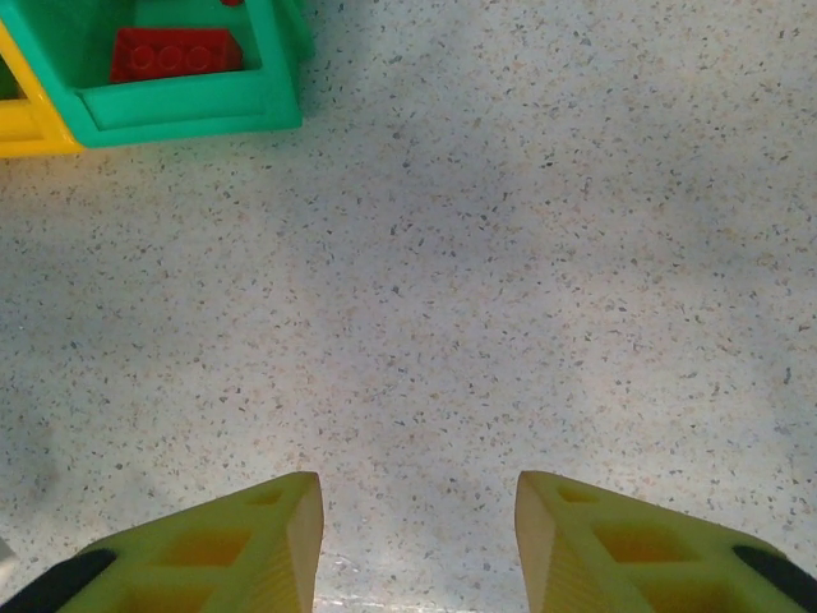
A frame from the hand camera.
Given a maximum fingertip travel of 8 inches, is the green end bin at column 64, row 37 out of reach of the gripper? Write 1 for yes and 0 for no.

1

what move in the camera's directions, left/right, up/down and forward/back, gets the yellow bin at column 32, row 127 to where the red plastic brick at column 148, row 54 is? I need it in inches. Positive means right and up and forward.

(2.1, 1.7, 0.4)

